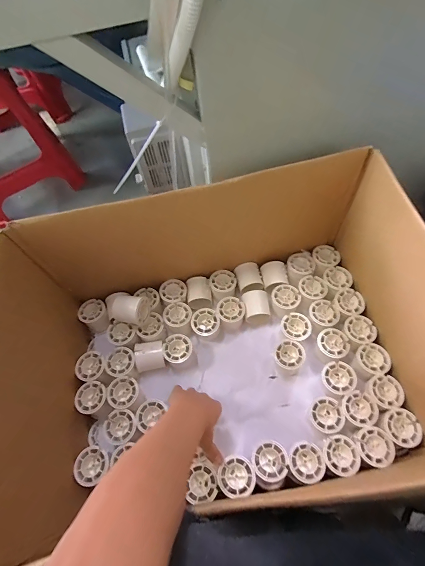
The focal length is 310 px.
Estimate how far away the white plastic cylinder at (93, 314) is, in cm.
65.3
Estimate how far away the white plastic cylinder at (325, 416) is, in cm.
52.2
